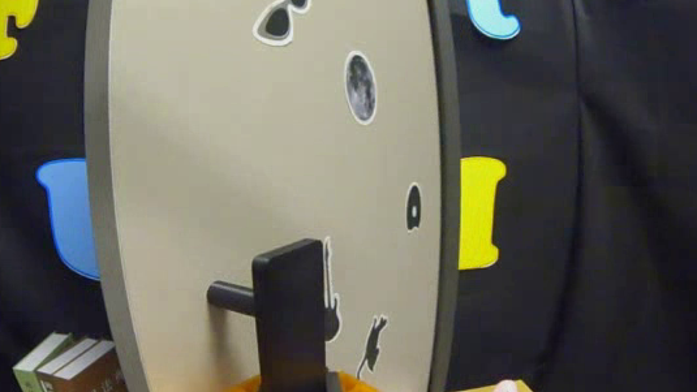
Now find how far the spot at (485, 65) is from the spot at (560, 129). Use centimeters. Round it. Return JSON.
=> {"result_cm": 25}
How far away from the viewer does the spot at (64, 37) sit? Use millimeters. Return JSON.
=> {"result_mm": 631}
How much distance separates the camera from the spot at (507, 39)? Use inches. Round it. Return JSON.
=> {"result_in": 33}
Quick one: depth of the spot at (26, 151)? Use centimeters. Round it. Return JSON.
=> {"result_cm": 64}
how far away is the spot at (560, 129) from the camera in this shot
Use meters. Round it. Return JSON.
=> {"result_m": 0.89}
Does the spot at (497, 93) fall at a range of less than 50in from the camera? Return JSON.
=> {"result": true}
